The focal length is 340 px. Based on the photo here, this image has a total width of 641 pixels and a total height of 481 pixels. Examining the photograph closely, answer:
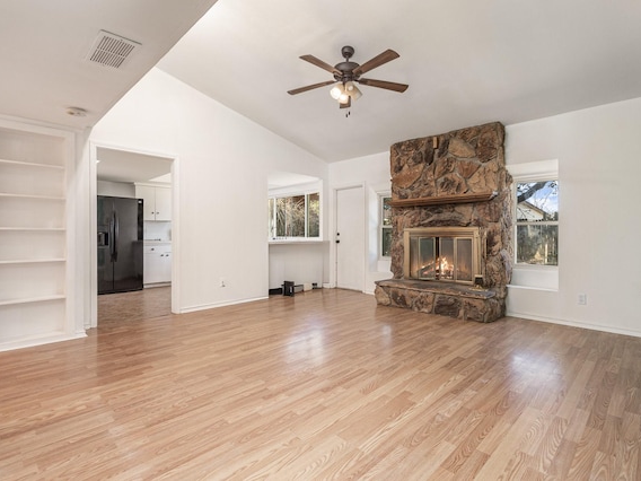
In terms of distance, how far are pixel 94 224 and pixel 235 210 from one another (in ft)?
6.28

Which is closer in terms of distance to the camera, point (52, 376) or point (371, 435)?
point (371, 435)

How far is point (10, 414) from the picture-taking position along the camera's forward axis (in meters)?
1.95

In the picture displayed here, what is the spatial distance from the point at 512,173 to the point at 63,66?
16.7 ft

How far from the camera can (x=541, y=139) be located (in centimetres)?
436

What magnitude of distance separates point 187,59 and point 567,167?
185 inches

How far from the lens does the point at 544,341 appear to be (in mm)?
3518

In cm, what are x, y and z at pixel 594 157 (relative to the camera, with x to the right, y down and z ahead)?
(306, -93, 400)

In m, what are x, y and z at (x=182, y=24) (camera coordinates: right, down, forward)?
(-0.74, -1.16, 1.81)

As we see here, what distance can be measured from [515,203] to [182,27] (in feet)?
15.8

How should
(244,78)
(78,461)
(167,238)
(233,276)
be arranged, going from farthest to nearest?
(167,238)
(233,276)
(244,78)
(78,461)

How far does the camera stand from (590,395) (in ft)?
7.71

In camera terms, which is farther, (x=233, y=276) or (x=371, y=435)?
(x=233, y=276)

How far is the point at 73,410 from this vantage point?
201 cm

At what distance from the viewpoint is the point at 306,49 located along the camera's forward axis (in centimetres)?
358

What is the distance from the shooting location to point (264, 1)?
3073mm

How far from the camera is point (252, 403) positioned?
2.14 m

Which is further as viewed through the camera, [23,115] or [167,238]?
[167,238]

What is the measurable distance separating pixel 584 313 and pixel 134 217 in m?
7.20

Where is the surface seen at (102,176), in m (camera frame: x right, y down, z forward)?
(-4.21, -1.22, 6.41)

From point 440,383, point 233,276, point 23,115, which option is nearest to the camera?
point 440,383

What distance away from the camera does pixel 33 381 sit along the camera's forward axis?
7.91 feet

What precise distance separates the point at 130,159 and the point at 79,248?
1.72m
